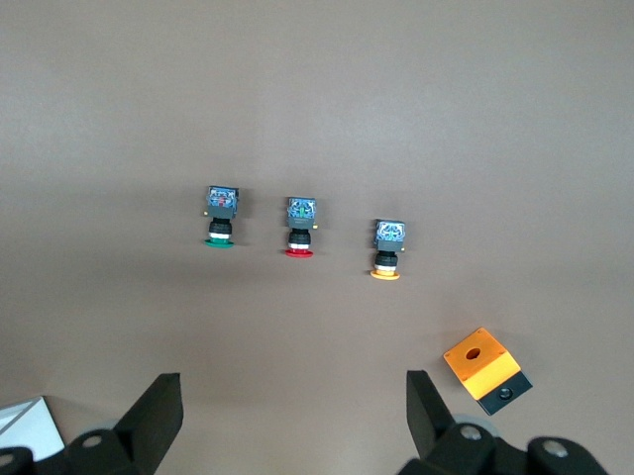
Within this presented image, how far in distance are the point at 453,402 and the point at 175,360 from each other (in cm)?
41.8

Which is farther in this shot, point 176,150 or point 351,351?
point 351,351

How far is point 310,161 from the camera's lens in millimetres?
500

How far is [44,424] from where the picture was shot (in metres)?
0.54

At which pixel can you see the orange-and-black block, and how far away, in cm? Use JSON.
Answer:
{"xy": [486, 369], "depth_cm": 48.7}

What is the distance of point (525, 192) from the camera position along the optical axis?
0.52 meters

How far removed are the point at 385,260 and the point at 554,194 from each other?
0.25 metres

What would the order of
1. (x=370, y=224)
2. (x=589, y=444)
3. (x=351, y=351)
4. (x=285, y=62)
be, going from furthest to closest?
(x=589, y=444), (x=351, y=351), (x=370, y=224), (x=285, y=62)

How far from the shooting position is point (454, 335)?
556 mm

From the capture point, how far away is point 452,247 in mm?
528

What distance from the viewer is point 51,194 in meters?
0.50

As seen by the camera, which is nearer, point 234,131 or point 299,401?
point 234,131

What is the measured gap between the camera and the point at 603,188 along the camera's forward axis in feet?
1.69

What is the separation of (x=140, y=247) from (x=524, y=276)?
535mm

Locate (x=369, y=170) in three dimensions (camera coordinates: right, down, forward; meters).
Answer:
(0.066, -0.090, 0.504)

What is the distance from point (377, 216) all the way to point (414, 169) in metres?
0.08

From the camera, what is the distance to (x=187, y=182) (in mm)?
502

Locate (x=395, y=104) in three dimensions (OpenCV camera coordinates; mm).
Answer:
(97, -172, 488)
